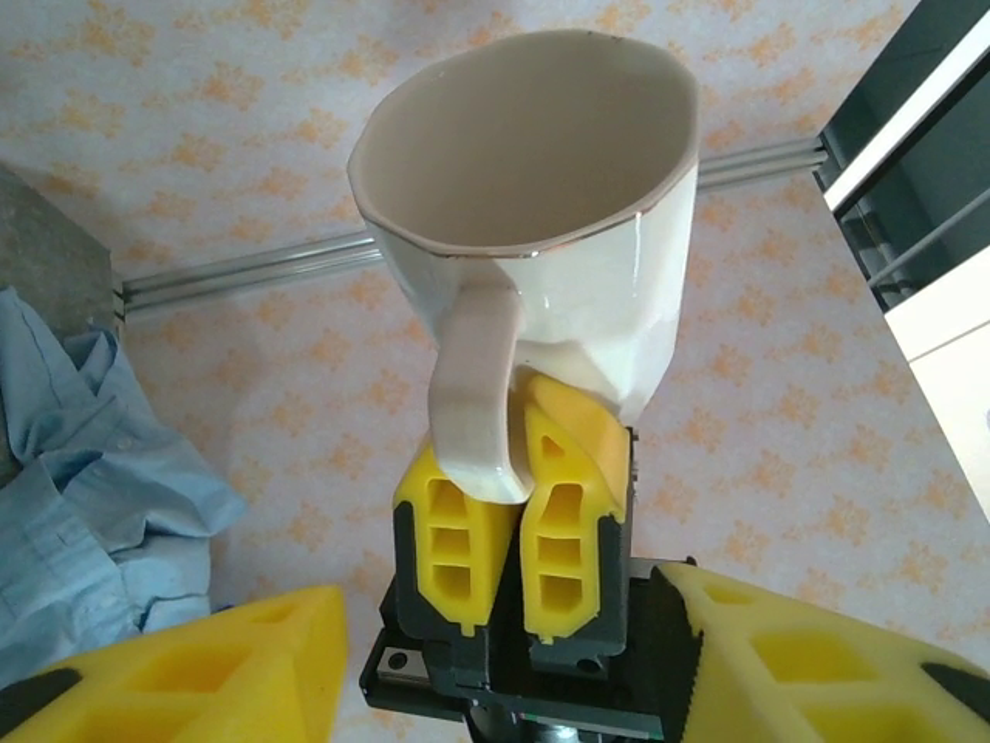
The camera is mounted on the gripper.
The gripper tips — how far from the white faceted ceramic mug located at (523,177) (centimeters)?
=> 13.2cm
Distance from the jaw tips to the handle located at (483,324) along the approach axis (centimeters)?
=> 4.6cm
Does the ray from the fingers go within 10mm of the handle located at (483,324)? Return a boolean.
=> false
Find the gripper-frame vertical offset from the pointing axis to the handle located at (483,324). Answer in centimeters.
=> 2.7cm up
